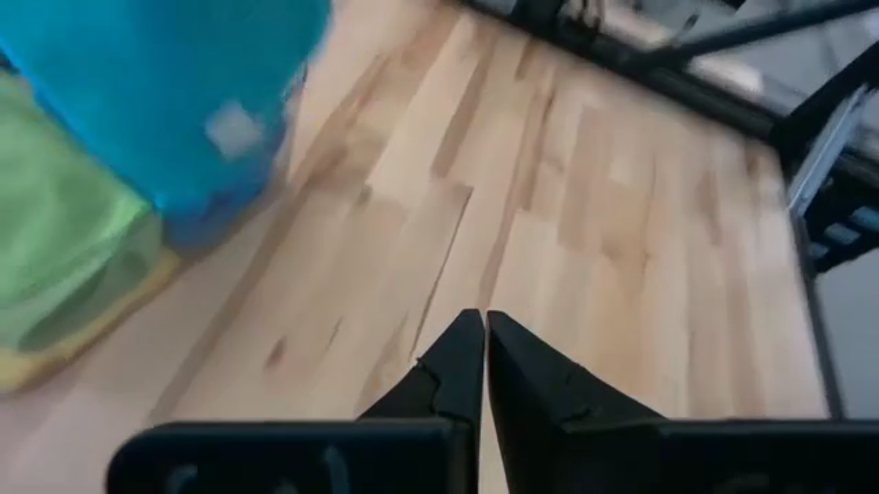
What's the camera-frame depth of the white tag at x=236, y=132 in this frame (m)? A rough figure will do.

~0.24 metres

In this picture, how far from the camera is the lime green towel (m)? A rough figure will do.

~0.22 metres

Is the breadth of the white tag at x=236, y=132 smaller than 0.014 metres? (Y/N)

N

